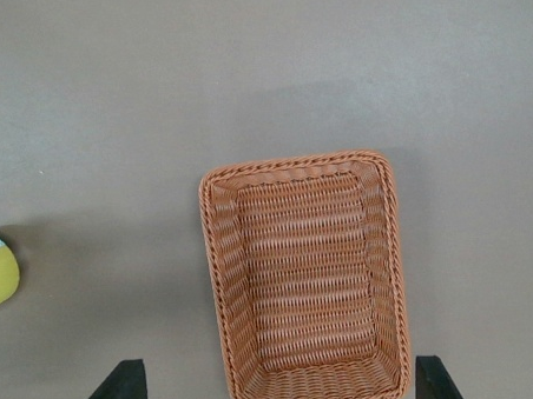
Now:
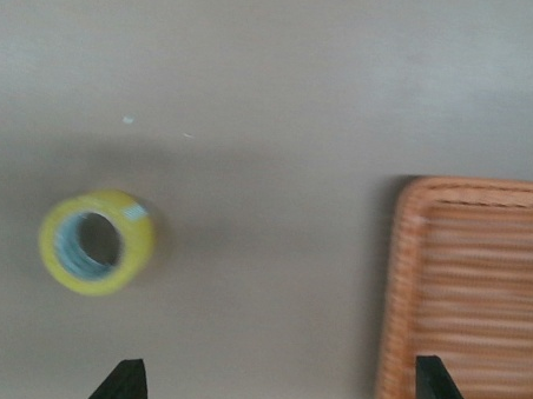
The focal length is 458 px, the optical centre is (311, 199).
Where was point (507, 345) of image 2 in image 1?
[336, 298]
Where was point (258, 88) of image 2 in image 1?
[81, 125]
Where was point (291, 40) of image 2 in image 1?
[98, 83]
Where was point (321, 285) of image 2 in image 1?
[169, 275]
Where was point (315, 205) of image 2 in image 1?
[148, 209]
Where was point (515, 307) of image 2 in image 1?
[334, 264]
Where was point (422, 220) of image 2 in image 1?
[231, 205]
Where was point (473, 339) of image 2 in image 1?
[305, 298]
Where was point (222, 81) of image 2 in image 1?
[52, 125]
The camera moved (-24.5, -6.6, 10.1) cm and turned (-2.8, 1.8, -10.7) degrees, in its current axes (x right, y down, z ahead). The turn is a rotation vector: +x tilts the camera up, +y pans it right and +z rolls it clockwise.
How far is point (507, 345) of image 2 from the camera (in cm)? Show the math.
Match in image 1: (336, 298)
Lens distortion: small
Corrected for the turn = (336, 298) rotated by (2.8, -1.8, 10.7) degrees = (305, 276)
Shift in x = 305 - 507 = -202 px
Pixels from centre = 305 - 311 = -6 px
Depth = (focal length × move right - pixels from centre × move ahead) / shift = (458 × (-24.5) - (-6) × 10.1) / (-202) = (-11221 - (-60.6)) / (-202) = -11160.4 / (-202) = 55.2 cm
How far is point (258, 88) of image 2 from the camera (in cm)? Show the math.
Match in image 1: (81, 125)
Lens distortion: small
Corrected for the turn = (81, 125) rotated by (2.8, -1.8, 10.7) degrees = (80, 56)
Shift in x = 80 - 258 = -178 px
Pixels from centre = 80 - 311 = -231 px
Depth = (focal length × move right - pixels from centre × move ahead) / shift = (458 × (-24.5) - (-231) × 10.1) / (-178) = (-11221 - (-2333.1)) / (-178) = -8887.9 / (-178) = 49.9 cm
